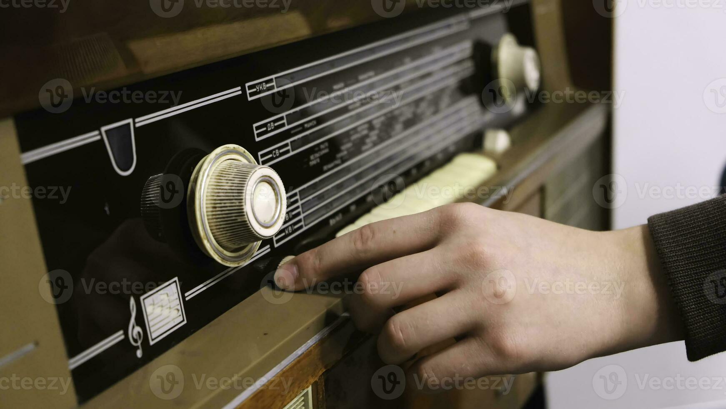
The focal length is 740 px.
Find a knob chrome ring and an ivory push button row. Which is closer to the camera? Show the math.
Knob chrome ring: at (202, 203), depth ≈ 32.3 cm
Ivory push button row: at (433, 190), depth ≈ 45.8 cm
Depths: 32.3 < 45.8
Closer to the camera: knob chrome ring
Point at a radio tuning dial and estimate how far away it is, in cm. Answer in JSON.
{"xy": [234, 204], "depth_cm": 32.1}
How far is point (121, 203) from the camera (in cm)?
30.7
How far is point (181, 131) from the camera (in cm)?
32.8
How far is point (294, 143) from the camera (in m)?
0.38
